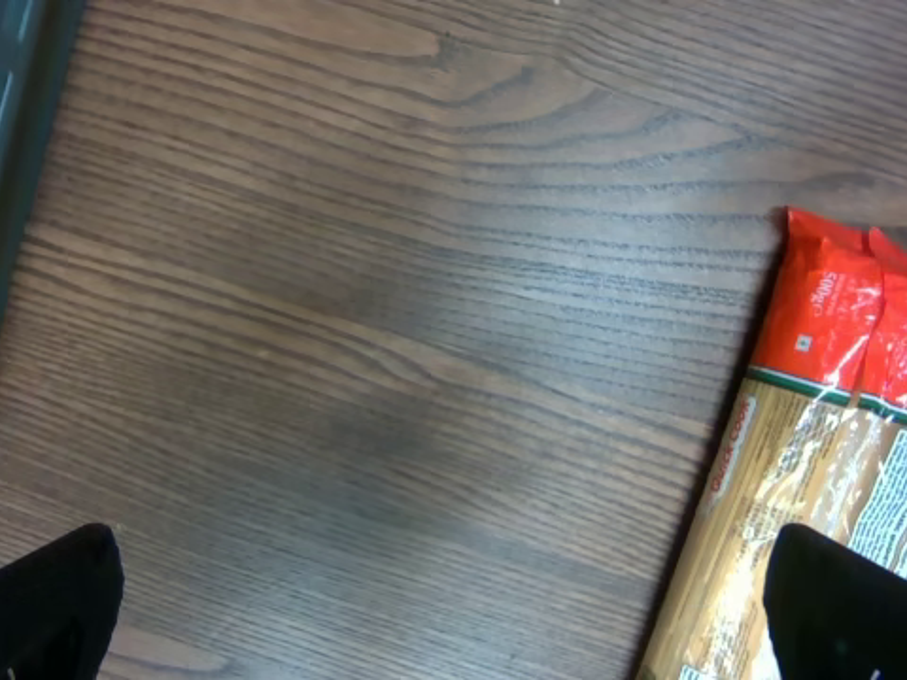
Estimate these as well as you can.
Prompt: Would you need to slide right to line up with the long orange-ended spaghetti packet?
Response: Yes

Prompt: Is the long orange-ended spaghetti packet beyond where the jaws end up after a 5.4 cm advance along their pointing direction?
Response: Yes

